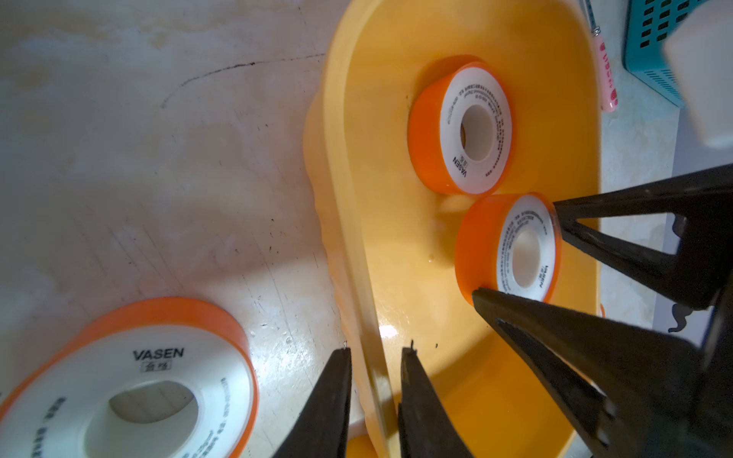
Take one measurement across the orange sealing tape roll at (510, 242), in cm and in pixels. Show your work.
True span ≈ 6.4 cm
Opposite edges: (456, 250), (560, 246)
Apparent span = sqrt((560 - 456)^2 + (250 - 246)^2) = 104 px
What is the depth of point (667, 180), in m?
0.123
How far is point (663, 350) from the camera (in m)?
0.075
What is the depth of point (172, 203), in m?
0.101
